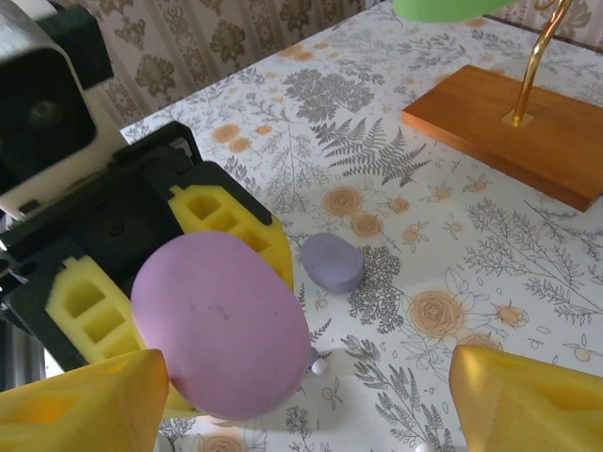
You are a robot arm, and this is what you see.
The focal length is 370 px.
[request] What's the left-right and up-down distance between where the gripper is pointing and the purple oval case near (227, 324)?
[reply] 2 centimeters to the left and 1 centimeter up
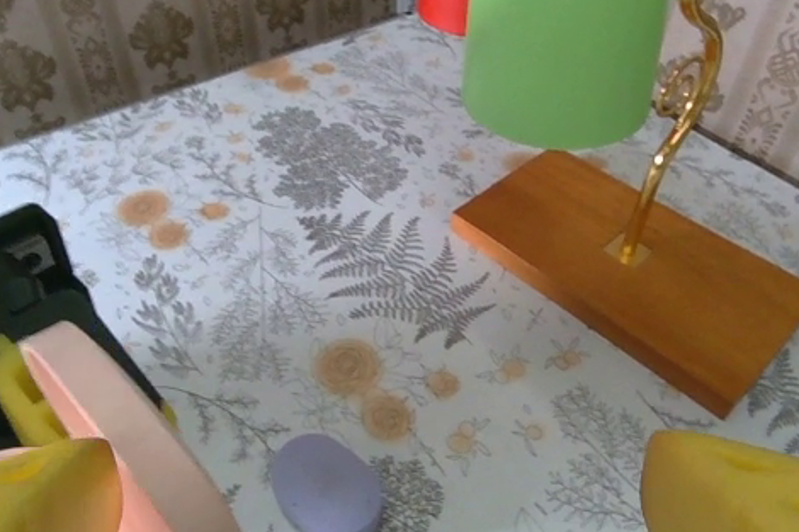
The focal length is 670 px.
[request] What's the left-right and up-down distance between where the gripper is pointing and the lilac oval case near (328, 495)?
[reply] 2 centimeters to the left and 18 centimeters down
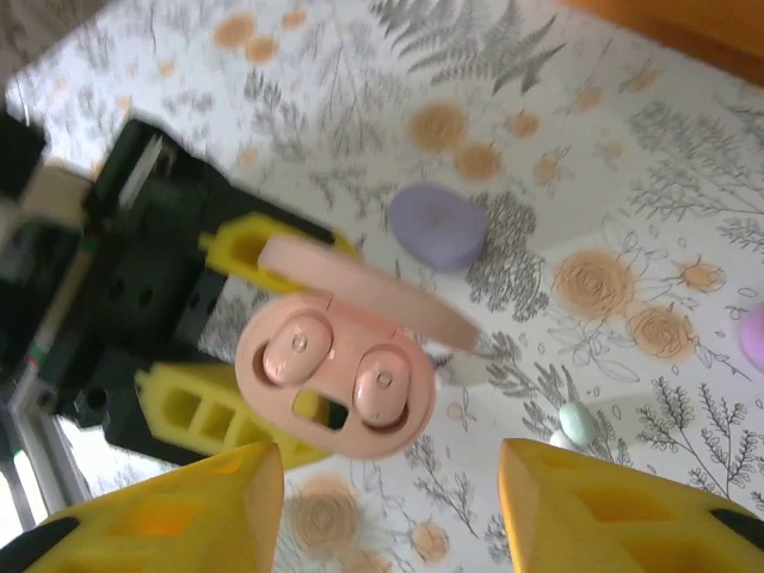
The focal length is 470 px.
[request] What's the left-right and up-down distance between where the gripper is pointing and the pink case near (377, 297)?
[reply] 0 centimeters to the left and 3 centimeters up
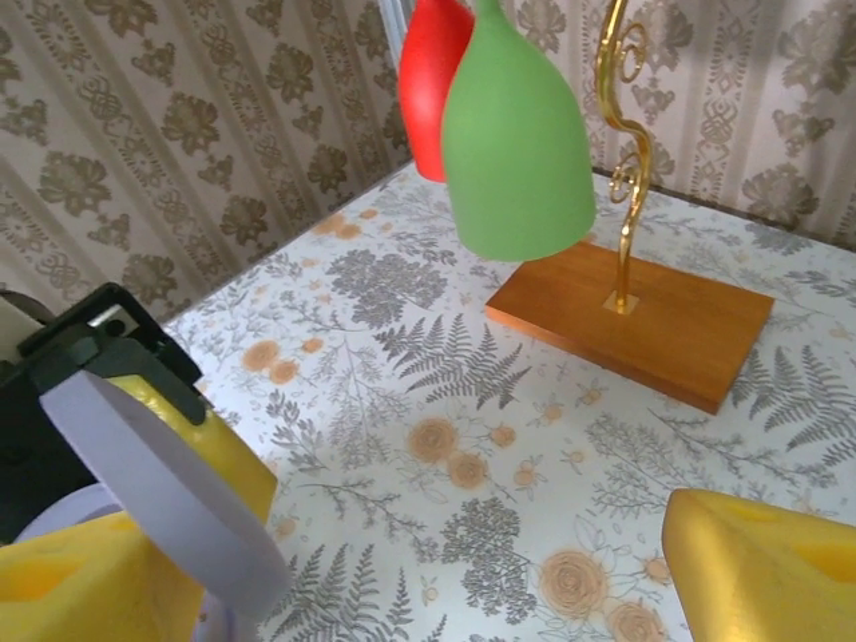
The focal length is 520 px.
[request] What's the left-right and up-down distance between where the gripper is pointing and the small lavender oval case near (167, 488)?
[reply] 4 centimeters to the left and 2 centimeters up
